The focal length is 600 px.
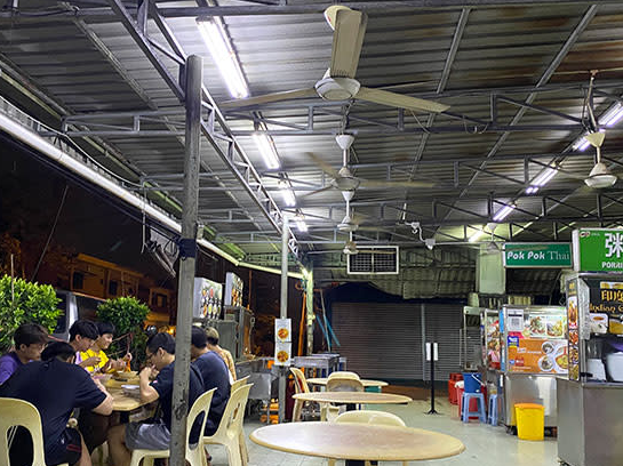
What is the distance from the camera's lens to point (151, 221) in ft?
38.3

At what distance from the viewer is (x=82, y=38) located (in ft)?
19.8

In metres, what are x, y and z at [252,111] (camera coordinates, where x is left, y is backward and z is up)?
(0.77, -7.71, 1.56)

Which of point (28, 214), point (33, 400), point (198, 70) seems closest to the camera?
point (33, 400)

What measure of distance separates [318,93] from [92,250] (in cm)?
924

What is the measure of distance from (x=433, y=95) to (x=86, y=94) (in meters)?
4.22

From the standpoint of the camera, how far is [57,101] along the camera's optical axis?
746 cm

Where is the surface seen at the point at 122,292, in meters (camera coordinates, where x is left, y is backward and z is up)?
(4.78, -15.11, -1.52)

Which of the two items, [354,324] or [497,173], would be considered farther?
[354,324]

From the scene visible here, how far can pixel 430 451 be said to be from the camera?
2915 millimetres

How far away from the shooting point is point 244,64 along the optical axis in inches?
257

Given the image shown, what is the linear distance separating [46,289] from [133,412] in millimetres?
2411

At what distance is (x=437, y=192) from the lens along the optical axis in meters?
11.9

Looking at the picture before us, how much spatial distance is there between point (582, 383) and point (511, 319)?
4.58 m

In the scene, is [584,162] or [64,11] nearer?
[64,11]

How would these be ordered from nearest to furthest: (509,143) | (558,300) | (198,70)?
(198,70)
(509,143)
(558,300)

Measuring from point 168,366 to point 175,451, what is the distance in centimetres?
82

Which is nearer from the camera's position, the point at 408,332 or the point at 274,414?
the point at 274,414

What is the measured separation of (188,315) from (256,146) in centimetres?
517

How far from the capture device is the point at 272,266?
65.7 ft

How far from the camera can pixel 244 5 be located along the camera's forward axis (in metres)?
5.31

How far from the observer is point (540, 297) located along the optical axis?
18.8 m

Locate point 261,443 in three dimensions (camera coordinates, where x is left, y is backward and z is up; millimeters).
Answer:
(257, -3042, -1074)
